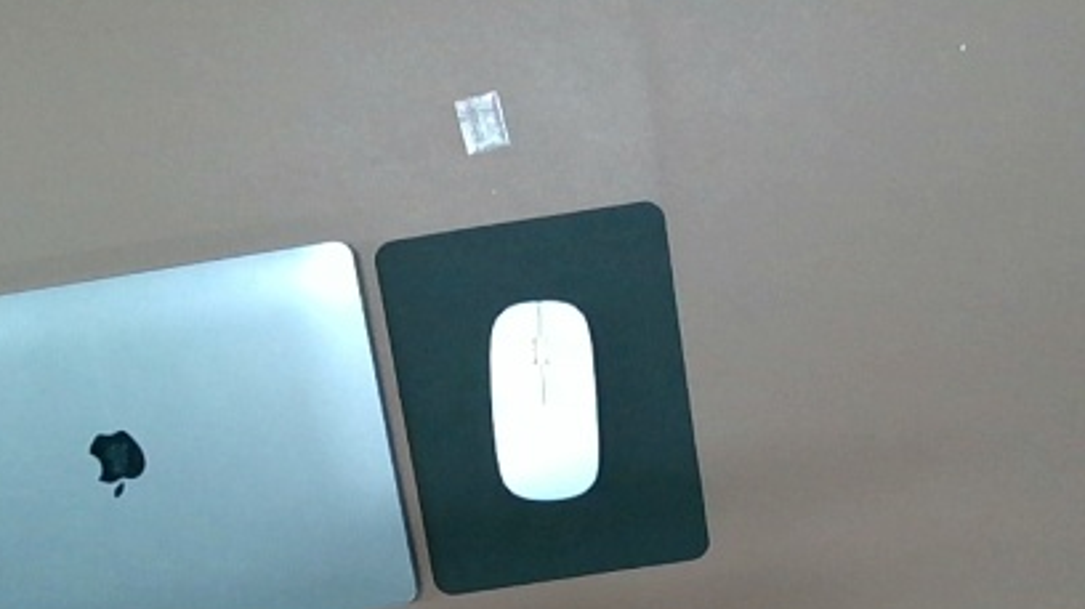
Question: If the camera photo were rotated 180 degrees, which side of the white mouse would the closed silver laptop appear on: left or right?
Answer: right

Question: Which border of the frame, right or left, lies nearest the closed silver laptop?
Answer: left

